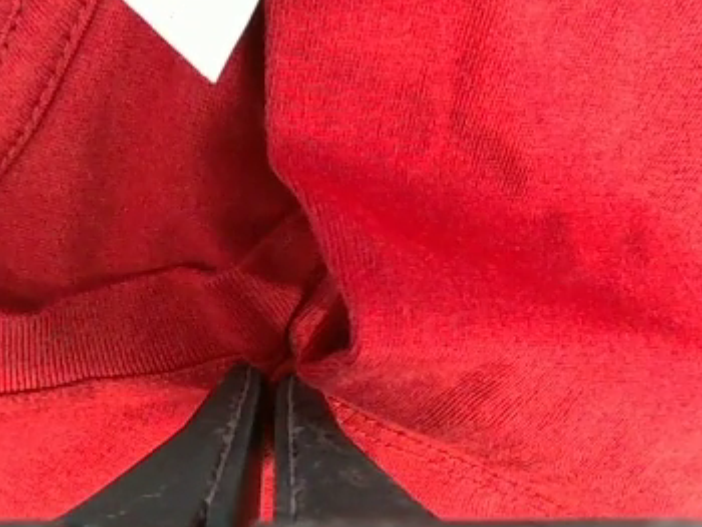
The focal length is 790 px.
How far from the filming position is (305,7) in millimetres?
118

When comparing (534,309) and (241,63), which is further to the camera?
(534,309)

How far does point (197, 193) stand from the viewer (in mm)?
132

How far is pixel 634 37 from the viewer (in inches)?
5.03

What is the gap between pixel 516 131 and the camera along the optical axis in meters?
0.13

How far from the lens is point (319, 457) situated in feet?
0.32

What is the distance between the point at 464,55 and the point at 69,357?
0.09 meters

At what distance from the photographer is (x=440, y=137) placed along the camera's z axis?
130 millimetres

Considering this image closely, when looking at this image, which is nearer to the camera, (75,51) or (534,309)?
(75,51)

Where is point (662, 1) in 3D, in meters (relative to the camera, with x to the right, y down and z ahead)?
(0.048, -0.041, 0.126)

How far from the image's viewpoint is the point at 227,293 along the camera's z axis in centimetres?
14.0

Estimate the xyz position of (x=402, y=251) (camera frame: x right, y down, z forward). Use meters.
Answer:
(0.009, -0.002, 0.135)

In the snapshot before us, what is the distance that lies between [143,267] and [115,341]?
15mm

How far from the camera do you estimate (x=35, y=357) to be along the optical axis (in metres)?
0.14

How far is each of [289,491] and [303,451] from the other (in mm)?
13

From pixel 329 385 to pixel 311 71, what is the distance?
0.178ft

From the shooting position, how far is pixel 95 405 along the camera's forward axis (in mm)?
143

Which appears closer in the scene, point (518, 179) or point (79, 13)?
point (79, 13)

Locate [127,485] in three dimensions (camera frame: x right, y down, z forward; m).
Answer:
(-0.025, 0.025, 0.087)

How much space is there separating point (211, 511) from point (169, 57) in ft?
0.23

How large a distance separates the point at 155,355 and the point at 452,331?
0.176 ft
